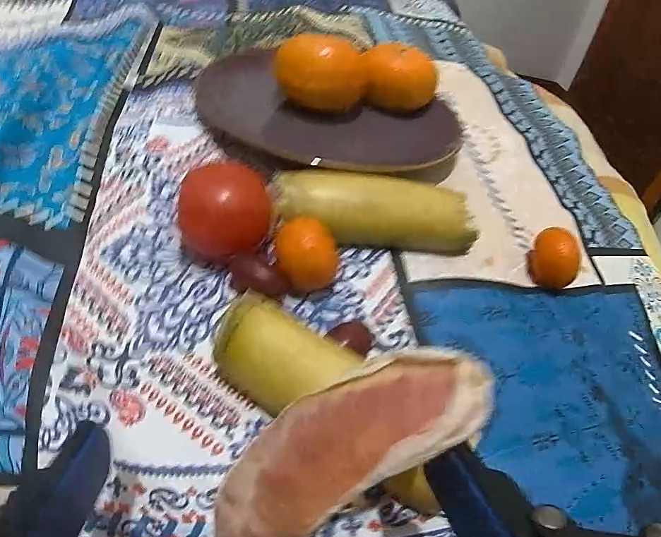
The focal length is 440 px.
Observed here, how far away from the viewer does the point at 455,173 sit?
0.297 metres

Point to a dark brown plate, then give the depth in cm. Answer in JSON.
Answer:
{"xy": [252, 108], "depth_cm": 28.6}

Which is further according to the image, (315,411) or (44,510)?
(315,411)

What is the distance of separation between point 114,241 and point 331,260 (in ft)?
0.361

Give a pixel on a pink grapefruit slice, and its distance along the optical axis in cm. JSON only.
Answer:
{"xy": [336, 446], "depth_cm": 10.5}

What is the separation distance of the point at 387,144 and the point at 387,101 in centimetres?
4.6

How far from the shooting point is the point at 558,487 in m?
0.156

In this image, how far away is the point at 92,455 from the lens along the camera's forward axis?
0.278 feet

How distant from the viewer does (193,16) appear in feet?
1.384

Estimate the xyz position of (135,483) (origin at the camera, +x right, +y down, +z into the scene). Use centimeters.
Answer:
(-6.8, 7.6, 12.9)

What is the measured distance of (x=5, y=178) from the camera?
21.1cm

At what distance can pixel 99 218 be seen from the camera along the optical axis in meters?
0.210

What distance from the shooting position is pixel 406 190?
0.226 meters

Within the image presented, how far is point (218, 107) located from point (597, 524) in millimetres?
320

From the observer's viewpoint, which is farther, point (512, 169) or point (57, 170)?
point (512, 169)

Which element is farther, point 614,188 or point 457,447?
point 614,188

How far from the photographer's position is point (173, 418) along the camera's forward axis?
0.154 m

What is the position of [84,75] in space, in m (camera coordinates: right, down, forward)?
(-0.200, -0.170, 0.299)

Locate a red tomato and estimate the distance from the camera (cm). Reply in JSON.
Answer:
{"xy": [223, 209], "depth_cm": 19.0}

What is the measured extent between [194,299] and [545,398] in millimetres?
179
